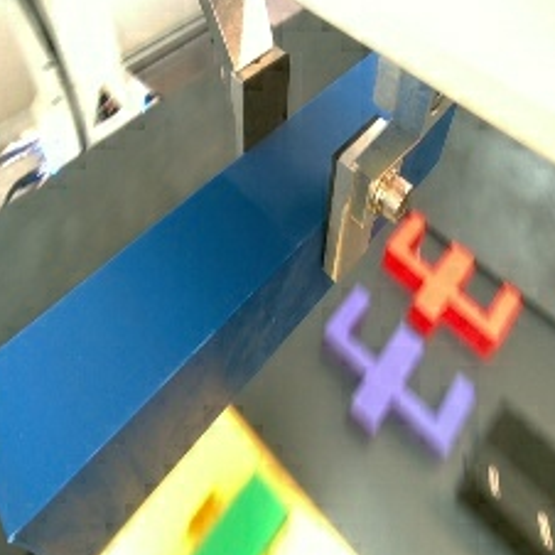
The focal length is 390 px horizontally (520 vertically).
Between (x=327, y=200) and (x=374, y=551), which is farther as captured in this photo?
(x=374, y=551)

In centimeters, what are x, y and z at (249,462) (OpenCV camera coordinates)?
(-2.5, 12.5, 34.1)

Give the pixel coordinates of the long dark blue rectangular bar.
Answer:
(178, 305)

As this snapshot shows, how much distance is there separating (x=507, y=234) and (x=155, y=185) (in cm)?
44.5

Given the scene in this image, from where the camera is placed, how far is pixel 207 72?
0.446 m

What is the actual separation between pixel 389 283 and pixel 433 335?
7.5cm

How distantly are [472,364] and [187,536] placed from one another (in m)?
0.349

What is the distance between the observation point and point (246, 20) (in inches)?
5.49

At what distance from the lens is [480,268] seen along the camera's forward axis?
522mm

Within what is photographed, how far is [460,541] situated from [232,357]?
1.122ft

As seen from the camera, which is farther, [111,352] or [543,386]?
[543,386]

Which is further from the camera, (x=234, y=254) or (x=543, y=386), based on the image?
(x=543, y=386)

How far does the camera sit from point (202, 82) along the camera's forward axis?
1.452 ft

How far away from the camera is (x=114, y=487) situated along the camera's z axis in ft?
0.376

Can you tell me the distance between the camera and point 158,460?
0.128 m

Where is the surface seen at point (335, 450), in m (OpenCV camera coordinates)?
(0.061, 0.137, 0.403)

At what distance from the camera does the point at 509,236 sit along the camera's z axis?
50.6 cm

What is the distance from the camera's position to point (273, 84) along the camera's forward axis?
0.153 metres
